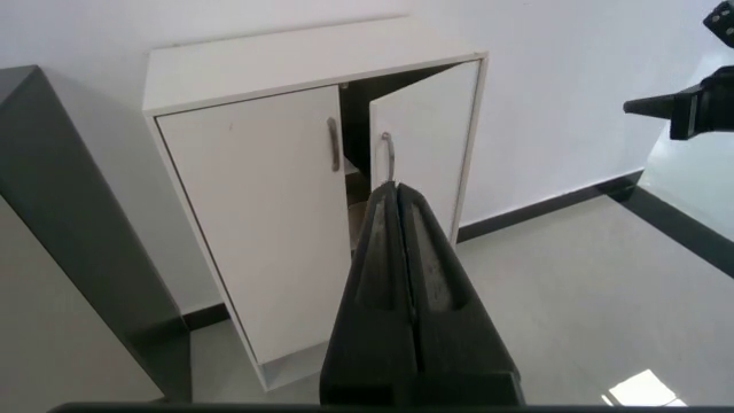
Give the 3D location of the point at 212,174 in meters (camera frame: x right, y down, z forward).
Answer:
(-0.240, -0.059, 0.605)

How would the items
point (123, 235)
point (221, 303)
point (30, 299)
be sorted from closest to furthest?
point (30, 299) < point (123, 235) < point (221, 303)

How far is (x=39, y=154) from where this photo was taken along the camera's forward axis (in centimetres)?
61.3

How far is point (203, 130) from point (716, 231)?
1917 millimetres

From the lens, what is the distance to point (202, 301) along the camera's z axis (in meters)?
1.200

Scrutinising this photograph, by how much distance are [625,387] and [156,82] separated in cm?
137.4

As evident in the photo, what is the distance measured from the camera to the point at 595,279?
132.7 centimetres

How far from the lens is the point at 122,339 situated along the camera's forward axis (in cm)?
75.5

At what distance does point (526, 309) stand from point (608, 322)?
0.256 meters

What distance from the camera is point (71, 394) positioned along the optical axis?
78.8 centimetres

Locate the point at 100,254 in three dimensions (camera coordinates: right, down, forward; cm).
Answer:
(-52.0, 8.2, 74.8)

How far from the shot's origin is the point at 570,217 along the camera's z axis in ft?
4.966

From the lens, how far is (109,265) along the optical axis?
0.778 meters

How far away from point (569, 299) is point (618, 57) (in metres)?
0.807

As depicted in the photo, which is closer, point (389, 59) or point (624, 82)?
point (389, 59)

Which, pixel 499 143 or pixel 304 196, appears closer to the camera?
pixel 304 196

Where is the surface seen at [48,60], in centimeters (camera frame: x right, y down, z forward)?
(-57.5, -27.8, 69.2)

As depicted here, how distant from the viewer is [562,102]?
4.120ft

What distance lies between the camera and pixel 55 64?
69.9 centimetres

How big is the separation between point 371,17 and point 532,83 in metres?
0.581

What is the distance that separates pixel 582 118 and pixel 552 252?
491 millimetres

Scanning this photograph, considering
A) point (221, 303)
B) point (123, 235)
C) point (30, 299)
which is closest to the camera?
point (30, 299)

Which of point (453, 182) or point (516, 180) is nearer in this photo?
point (453, 182)
